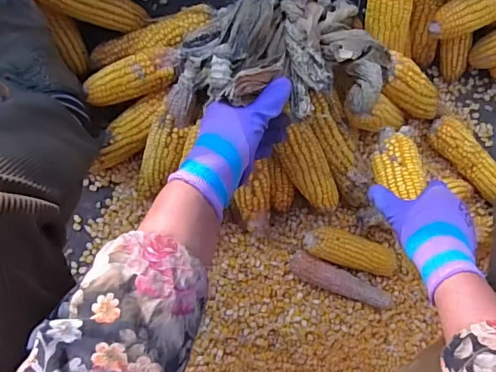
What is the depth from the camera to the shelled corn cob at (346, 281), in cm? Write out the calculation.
Edge pixels: (289, 260), (390, 306)
Real size parallel to the image plane: about 16.8 cm
Size in pixels = sqrt((390 - 289)^2 + (306 - 260)^2) = 111 px
Focal length: about 460 px
Depth = focal length * real size / size in pixels = 460 * 16.8 / 111 = 69.6 cm
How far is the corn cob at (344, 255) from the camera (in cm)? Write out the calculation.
Edge pixels: (306, 234), (398, 269)
Real size parallel to the image plane: about 14.7 cm
Size in pixels = sqrt((398 - 306)^2 + (269 - 234)^2) = 98 px
Depth = focal length * real size / size in pixels = 460 * 14.7 / 98 = 69.0 cm
